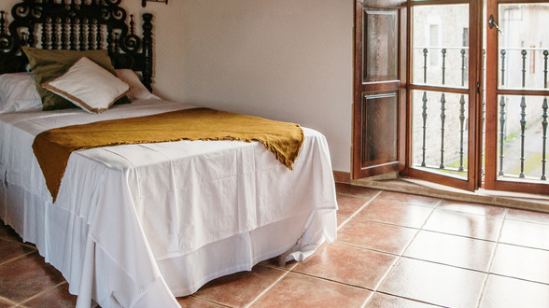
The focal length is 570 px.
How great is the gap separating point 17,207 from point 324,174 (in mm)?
1888

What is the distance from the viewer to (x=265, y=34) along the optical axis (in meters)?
5.06

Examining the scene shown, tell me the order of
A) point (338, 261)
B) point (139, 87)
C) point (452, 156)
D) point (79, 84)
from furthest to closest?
1. point (452, 156)
2. point (139, 87)
3. point (79, 84)
4. point (338, 261)

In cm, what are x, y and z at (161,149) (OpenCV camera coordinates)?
(-54, -2, 274)

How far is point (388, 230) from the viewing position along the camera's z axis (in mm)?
3686

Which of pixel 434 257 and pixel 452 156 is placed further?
pixel 452 156

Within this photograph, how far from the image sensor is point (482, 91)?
4.32 m

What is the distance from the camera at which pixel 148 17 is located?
16.7 feet

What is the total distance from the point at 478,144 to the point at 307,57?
155 cm

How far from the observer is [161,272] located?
8.65ft

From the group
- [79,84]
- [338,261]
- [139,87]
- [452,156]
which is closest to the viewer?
[338,261]

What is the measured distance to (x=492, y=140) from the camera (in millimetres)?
4350

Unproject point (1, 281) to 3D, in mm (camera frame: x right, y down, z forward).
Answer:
(-1369, 639, 2883)

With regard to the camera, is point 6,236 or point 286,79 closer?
point 6,236

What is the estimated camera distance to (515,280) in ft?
9.55

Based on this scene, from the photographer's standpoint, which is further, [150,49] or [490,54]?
[150,49]

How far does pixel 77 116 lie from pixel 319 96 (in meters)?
2.00

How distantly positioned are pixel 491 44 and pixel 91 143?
2.93 metres

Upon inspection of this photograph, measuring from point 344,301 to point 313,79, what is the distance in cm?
254

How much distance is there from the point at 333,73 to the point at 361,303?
2482 mm

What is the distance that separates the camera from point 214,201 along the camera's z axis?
278 centimetres

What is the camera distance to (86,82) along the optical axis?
159 inches

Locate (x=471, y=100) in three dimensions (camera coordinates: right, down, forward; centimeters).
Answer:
(148, -40, 430)
